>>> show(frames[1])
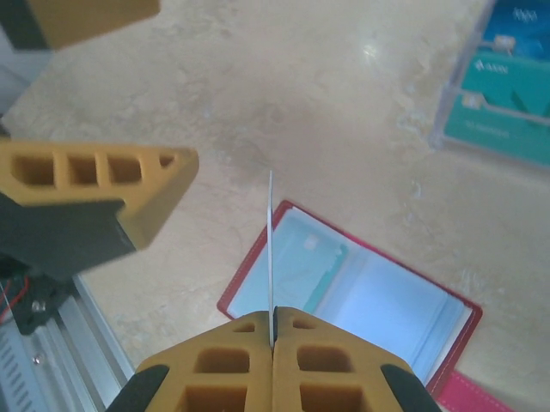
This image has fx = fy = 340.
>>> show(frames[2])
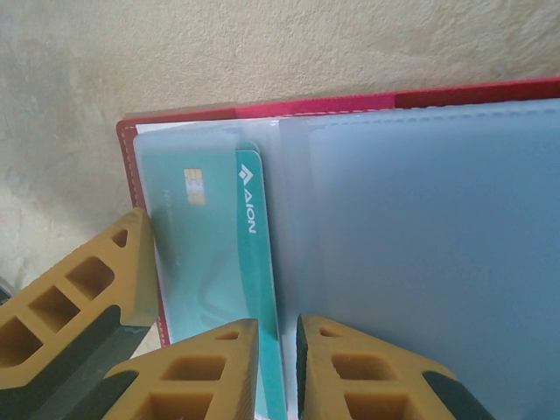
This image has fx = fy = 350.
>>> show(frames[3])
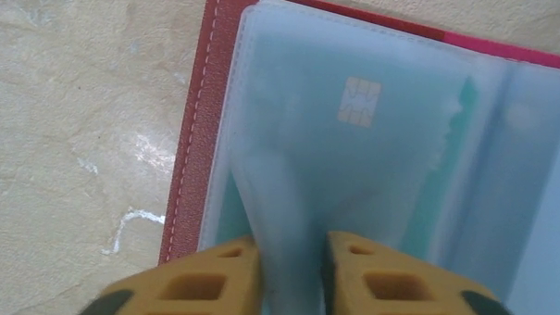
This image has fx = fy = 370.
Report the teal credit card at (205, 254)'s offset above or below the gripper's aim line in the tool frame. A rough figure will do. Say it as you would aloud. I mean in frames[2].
Up: one centimetre.

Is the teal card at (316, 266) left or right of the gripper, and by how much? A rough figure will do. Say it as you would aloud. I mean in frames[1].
Right: three centimetres.

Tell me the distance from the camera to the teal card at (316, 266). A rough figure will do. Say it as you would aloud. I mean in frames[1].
Twenty-five centimetres.

